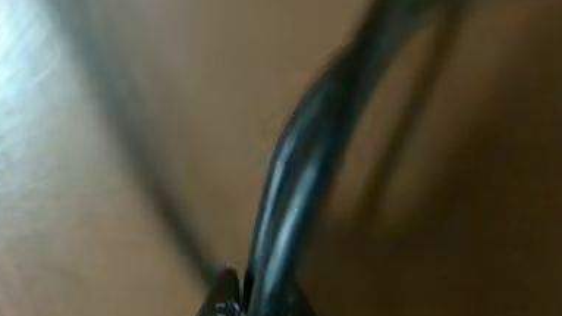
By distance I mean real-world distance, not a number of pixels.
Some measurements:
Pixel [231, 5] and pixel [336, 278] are 0.076 meters apart.
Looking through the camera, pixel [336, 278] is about 0.132 meters away.
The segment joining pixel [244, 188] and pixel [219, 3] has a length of 0.046 meters.
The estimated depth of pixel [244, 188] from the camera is 0.122 meters.
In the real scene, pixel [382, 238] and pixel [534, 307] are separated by 0.053 meters, point to point.
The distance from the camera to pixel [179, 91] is 0.114 meters.
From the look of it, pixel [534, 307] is 0.145 meters from the camera.
